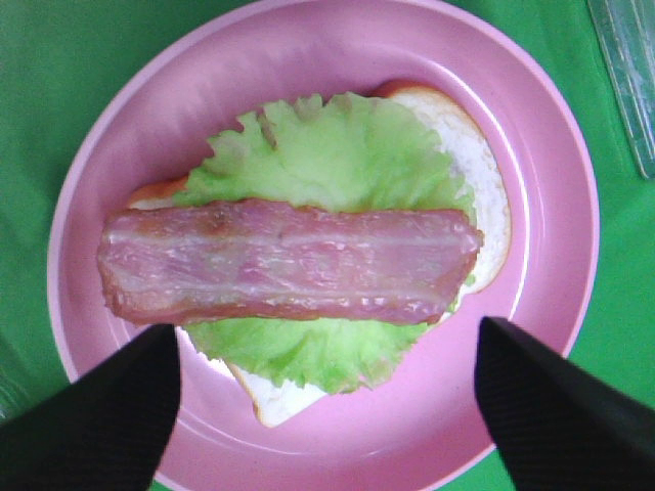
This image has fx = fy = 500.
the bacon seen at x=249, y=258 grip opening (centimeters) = 4.2
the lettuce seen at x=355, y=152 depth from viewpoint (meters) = 0.182
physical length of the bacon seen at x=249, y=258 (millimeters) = 135
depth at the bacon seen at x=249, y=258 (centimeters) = 17.6
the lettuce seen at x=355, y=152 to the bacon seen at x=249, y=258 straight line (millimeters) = 53
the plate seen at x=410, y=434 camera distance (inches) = 9.2
